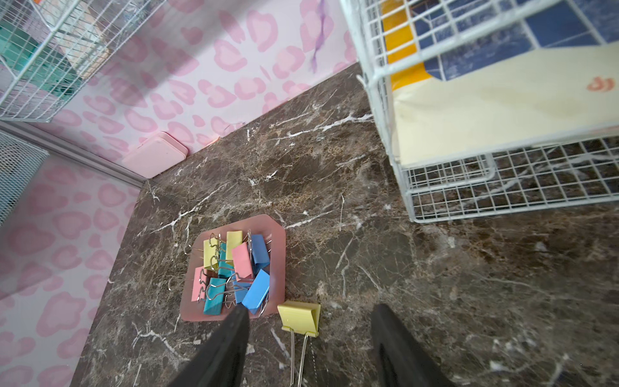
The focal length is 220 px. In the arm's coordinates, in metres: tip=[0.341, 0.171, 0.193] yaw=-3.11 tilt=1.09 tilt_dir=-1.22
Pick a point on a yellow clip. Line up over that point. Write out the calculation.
Yellow clip: at (299, 317)
Going straight down, the gripper lands at: (396, 327)
Gap right in the image ≈ -0.108 m
Gap up in the image ≈ 0.009 m
Image right, in the arm's axes = (cos(yaw), sin(yaw)) = (cos(-3.11), sin(-3.11)) = (-1.000, -0.032)
Image up, in the arm's axes = (-sin(yaw), cos(yaw)) = (0.032, -1.000)
Move = gap right · image right + gap up · image up = -0.108 · (-1.000, -0.032) + 0.009 · (0.032, -1.000) = (0.108, -0.006) m
Target = tip + move = (0.341, 0.171) + (0.108, -0.006) = (0.449, 0.165) m
Distance to move = √(0.108² + (-0.006)²) = 0.108 m
Lined up already (within 0.02 m)? 0.108 ≥ 0.02, so no
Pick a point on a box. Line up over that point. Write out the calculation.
Box: at (276, 234)
Going straight down, the gripper lands at: (396, 327)
Gap right in the image ≈ -0.142 m
Gap up in the image ≈ 0.112 m
Image right, in the arm's axes = (cos(yaw), sin(yaw)) = (cos(-3.11), sin(-3.11)) = (-1.000, -0.032)
Image up, in the arm's axes = (-sin(yaw), cos(yaw)) = (0.032, -1.000)
Move = gap right · image right + gap up · image up = -0.142 · (-1.000, -0.032) + 0.112 · (0.032, -1.000) = (0.146, -0.107) m
Target = tip + move = (0.341, 0.171) + (0.146, -0.107) = (0.487, 0.064) m
Distance to move = √(0.146² + (-0.107)²) = 0.181 m
Lined up already (within 0.02 m)? 0.181 ≥ 0.02, so no
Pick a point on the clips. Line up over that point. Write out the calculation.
Clips: at (242, 261)
Going straight down, the gripper lands at: (396, 327)
Gap right in the image ≈ -0.194 m
Gap up in the image ≈ 0.078 m
Image right, in the arm's axes = (cos(yaw), sin(yaw)) = (cos(-3.11), sin(-3.11)) = (-1.000, -0.032)
Image up, in the arm's axes = (-sin(yaw), cos(yaw)) = (0.032, -1.000)
Move = gap right · image right + gap up · image up = -0.194 · (-1.000, -0.032) + 0.078 · (0.032, -1.000) = (0.196, -0.072) m
Target = tip + move = (0.341, 0.171) + (0.196, -0.072) = (0.537, 0.099) m
Distance to move = √(0.196² + (-0.072)²) = 0.209 m
Lined up already (within 0.02 m)? 0.209 ≥ 0.02, so no
